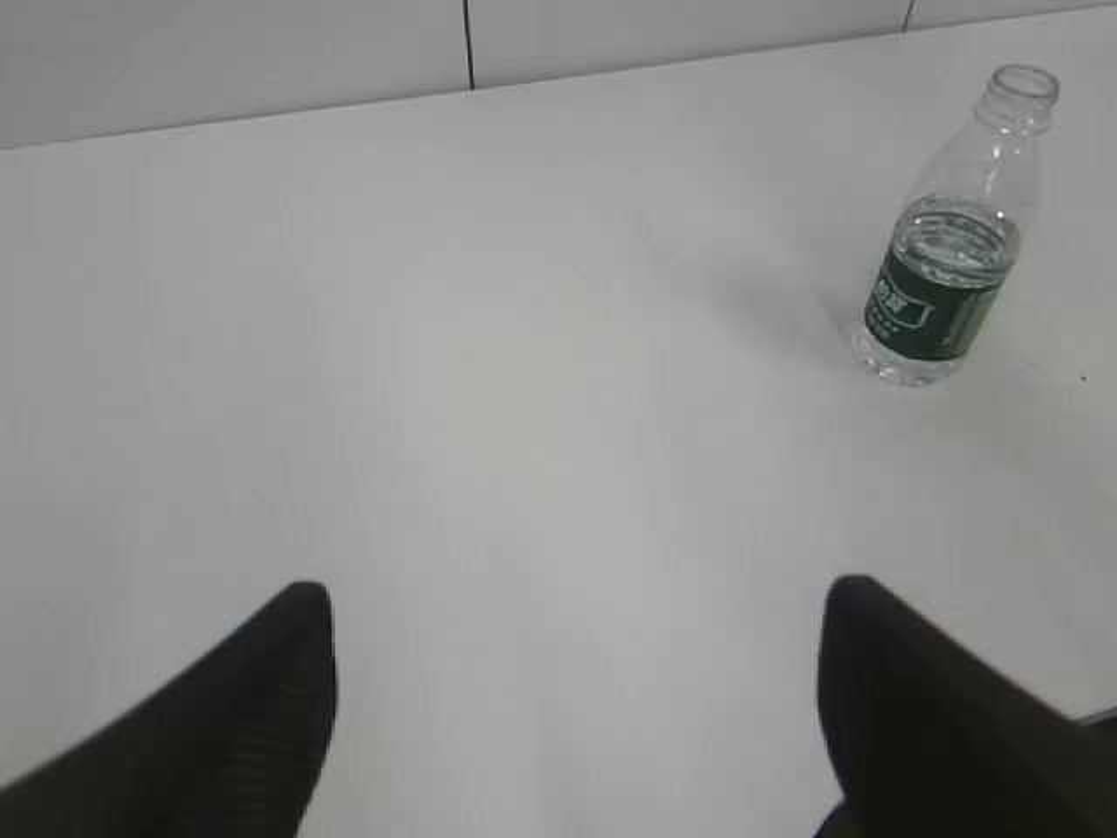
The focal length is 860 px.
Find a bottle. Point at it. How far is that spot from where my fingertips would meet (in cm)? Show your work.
Where the fingertips would meet: pixel (578, 644), depth ~ 12.0 cm
Bottle: pixel (971, 201), depth ~ 41.7 cm
Ahead = object depth - fingertip depth = 41.7 - 12.0 = 29.7 cm
Right of the fingertips ~ 19.6 cm
Down from the fingertips ~ -12.6 cm
Straight-line distance = sqrt(ahead**2 + right**2 + down**2) = sqrt(29.7**2 + 19.6**2 + (-12.6)**2) = 37.7 cm
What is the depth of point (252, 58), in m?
0.658
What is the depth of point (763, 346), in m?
0.512
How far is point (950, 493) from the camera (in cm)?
43.9
